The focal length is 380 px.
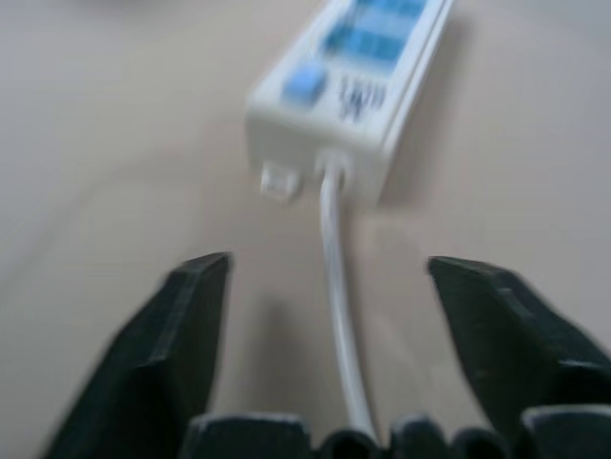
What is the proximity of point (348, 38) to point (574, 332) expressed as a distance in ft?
0.51

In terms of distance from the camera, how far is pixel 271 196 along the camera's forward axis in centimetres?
16.3

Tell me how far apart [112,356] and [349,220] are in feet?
0.37

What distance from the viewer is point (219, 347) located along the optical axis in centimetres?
8.6

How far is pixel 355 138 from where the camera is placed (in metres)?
0.14

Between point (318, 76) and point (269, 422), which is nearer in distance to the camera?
point (269, 422)

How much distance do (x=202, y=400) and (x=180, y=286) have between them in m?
0.02

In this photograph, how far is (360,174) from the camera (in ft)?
0.50

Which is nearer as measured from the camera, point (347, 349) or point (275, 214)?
point (347, 349)

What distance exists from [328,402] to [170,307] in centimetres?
6.8

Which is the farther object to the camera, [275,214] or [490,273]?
[275,214]

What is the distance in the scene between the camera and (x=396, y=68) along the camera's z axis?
16.6 centimetres

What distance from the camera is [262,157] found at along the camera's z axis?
164mm

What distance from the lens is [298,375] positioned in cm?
11.8

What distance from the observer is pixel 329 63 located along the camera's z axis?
0.16m

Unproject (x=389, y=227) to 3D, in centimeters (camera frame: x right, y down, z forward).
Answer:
(3.7, -0.1, 15.9)

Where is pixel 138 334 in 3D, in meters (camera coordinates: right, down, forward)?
(-0.028, 0.018, 0.064)
